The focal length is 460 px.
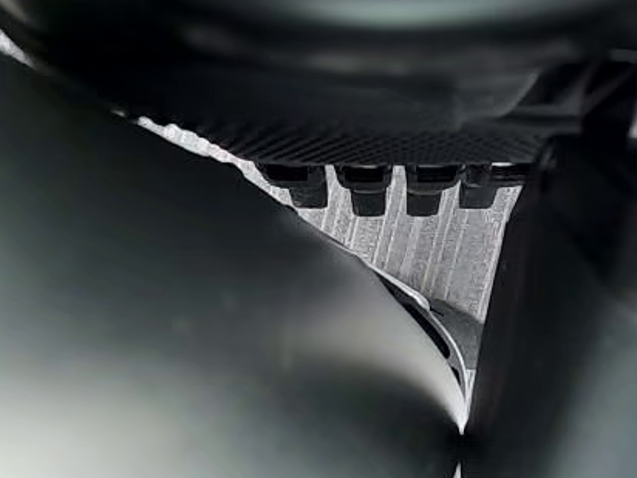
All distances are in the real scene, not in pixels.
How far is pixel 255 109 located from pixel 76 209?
26mm

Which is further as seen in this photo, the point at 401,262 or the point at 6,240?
the point at 401,262

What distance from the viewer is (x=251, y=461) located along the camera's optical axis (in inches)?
2.11

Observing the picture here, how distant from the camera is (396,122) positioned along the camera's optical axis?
0.066 m

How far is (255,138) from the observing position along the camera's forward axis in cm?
7.9

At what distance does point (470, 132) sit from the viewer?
67 mm

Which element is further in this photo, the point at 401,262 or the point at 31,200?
the point at 401,262

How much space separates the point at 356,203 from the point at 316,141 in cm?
7.3

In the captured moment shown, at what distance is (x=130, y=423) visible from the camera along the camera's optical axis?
48mm

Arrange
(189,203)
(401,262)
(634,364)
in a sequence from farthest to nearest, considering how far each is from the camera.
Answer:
(401,262) → (189,203) → (634,364)

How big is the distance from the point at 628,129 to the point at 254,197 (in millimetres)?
47

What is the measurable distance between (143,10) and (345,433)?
55mm

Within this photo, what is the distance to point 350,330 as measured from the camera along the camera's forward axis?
0.068m

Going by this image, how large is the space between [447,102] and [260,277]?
1.27 inches

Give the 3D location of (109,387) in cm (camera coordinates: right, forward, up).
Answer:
(-2.1, 4.8, -1.5)

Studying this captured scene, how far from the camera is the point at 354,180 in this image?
126 mm

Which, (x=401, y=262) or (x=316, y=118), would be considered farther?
(x=401, y=262)

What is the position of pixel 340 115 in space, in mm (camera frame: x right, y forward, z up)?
(3, 65, 17)

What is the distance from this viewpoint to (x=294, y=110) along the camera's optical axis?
0.065m

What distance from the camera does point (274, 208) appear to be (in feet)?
0.229

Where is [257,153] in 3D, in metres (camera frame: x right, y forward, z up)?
(-0.011, 0.088, 0.015)

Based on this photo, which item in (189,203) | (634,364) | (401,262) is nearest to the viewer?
(634,364)

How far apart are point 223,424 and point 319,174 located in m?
0.081
